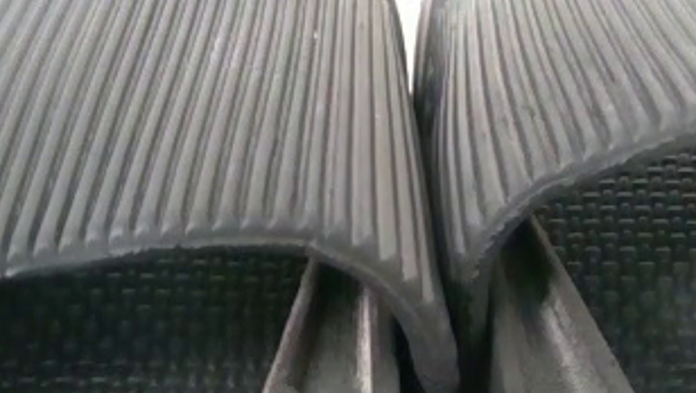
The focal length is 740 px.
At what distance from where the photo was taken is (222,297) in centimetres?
9.8

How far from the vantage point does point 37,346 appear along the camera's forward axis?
9.4 centimetres

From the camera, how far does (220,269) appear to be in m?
0.100

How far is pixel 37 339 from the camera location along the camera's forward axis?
95 mm

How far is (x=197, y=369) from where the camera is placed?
0.306 ft

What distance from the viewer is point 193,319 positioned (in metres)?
0.097

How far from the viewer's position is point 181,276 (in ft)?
0.326

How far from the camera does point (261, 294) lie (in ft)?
0.324

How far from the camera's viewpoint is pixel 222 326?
0.096 m

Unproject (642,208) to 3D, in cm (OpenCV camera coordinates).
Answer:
(4.2, 0.2, 10.3)
